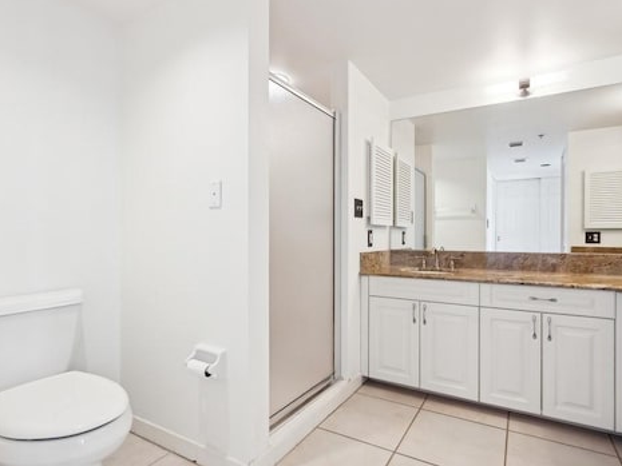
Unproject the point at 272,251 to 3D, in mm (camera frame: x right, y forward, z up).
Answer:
(-182, 1829, -92)

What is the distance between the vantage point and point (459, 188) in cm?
272

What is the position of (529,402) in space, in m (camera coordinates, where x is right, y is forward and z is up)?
(1.18, 1.94, -0.92)

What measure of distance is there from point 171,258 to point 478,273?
182cm

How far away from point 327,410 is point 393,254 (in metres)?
1.30

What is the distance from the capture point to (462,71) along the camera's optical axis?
94.6 inches

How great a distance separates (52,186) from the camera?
182 centimetres

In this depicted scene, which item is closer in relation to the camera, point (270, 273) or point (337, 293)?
point (270, 273)

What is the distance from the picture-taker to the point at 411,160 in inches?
114

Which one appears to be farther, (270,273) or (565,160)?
(565,160)

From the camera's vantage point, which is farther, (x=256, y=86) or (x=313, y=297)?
(x=313, y=297)

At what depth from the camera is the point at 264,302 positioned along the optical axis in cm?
166

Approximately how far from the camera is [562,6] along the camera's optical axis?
5.65 feet

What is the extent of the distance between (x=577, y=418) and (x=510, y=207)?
132 centimetres

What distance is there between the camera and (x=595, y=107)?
221 centimetres

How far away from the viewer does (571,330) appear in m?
1.83

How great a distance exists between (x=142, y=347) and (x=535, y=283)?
2.07 meters

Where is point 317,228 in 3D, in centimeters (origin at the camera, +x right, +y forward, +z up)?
(4, 220, 2)

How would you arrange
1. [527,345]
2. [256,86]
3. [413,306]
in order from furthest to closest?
[413,306]
[527,345]
[256,86]

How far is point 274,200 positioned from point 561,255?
6.08 ft

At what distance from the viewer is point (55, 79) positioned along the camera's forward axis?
1840 mm

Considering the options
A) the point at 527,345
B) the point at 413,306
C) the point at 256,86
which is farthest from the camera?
the point at 413,306

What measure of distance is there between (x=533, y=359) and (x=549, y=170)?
4.14ft
